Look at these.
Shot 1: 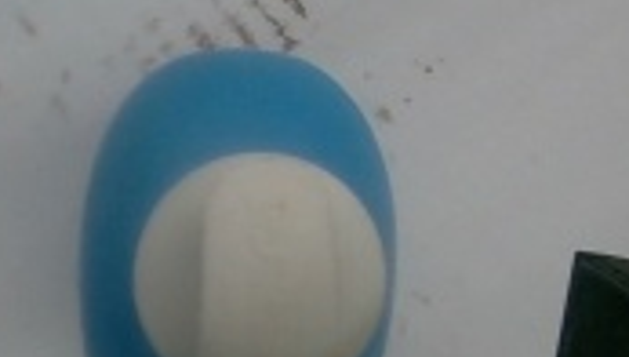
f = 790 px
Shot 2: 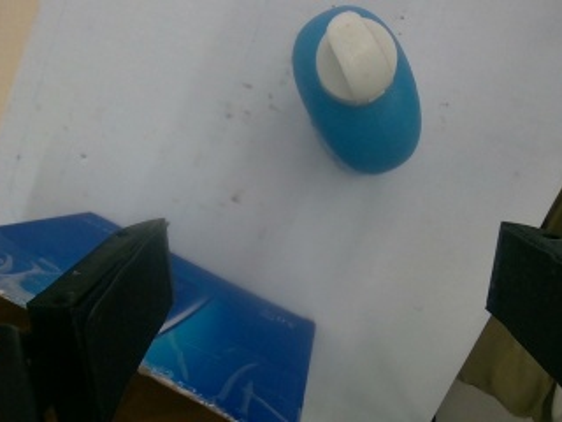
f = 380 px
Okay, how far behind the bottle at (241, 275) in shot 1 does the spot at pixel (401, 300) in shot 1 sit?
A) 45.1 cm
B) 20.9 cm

B)

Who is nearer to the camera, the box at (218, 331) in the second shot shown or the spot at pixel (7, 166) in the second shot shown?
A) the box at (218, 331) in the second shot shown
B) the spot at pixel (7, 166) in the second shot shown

A)

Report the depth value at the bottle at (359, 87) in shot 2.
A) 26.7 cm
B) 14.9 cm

B)

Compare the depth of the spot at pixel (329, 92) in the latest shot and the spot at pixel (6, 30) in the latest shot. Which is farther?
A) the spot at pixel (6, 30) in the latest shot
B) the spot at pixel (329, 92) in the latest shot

A)

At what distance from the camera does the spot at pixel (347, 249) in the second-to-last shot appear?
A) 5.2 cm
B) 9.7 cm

B)

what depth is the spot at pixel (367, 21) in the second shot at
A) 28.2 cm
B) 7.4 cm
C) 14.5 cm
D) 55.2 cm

C)

